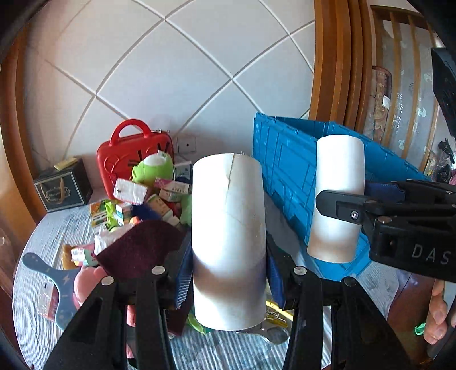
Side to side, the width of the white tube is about 1.8 inches.
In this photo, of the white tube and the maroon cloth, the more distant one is the maroon cloth.
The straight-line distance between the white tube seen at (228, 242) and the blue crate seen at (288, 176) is 16.6 inches.
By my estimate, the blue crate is 18.7 inches from the camera.
